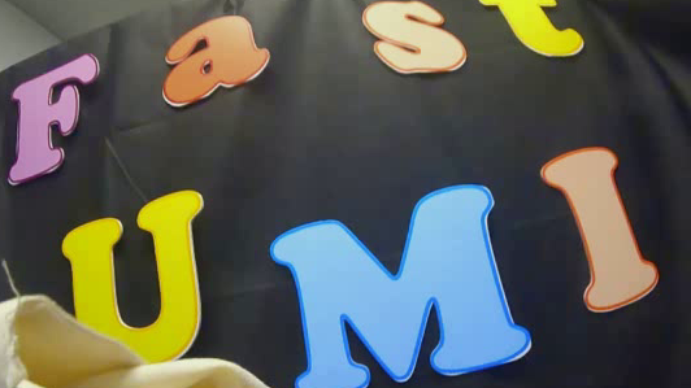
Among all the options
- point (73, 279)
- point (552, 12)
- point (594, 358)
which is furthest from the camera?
point (552, 12)

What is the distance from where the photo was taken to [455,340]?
0.49 m

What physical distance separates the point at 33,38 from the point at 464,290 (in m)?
2.77

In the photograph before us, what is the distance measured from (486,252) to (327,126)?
12.75 inches

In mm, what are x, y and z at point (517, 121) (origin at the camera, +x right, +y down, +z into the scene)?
(285, -138, 633)

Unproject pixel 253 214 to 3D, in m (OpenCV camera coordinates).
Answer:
(-0.134, 0.034, 0.600)

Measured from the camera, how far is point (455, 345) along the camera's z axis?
48.9 centimetres

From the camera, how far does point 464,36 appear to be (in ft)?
2.38

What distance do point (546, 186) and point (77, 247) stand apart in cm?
76.1

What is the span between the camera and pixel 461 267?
21.03 inches

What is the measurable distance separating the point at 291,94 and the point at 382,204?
0.908 feet

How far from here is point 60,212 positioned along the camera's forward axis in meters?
0.62

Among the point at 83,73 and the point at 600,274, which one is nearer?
the point at 600,274

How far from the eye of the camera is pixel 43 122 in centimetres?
73.0

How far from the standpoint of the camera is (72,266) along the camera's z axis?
0.57 m

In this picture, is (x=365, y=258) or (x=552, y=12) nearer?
(x=365, y=258)

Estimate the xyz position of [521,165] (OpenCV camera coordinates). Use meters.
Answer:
(0.271, -0.055, 0.596)

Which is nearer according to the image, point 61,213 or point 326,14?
point 61,213

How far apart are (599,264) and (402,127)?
1.246 feet

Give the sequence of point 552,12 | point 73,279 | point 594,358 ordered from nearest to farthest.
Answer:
point 594,358 < point 73,279 < point 552,12

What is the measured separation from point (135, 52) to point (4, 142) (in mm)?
391

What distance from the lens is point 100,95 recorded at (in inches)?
29.51

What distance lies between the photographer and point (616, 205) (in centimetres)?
54.6
